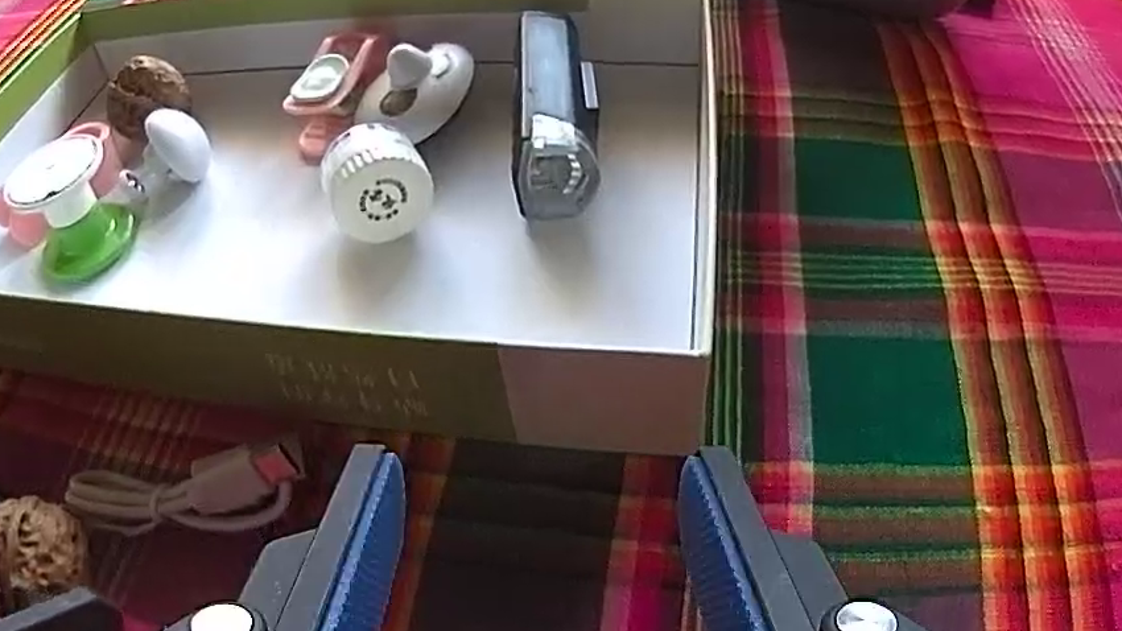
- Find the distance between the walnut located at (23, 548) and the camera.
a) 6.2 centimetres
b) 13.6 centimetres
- b
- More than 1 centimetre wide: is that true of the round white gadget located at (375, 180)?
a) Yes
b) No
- a
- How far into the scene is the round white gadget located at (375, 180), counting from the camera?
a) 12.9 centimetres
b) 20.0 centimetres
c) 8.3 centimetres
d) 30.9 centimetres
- b
